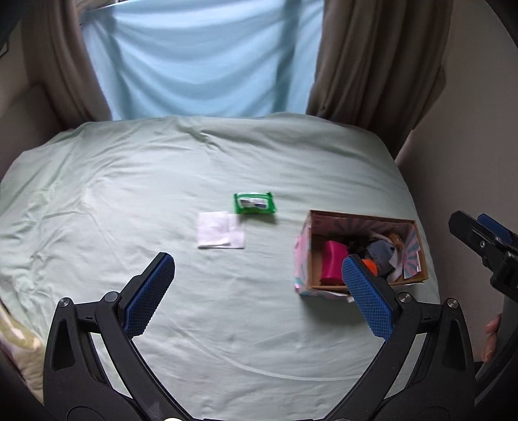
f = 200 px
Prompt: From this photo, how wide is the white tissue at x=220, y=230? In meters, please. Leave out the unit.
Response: 0.119

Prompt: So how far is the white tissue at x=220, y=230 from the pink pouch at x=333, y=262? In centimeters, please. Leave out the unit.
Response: 28.5

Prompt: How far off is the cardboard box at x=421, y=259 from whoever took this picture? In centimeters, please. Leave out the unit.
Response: 33.3

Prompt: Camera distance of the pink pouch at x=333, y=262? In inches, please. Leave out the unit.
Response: 15.9

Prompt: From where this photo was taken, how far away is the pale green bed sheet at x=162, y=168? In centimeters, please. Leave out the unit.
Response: 60.7

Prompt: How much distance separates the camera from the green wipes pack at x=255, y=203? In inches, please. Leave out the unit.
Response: 19.9

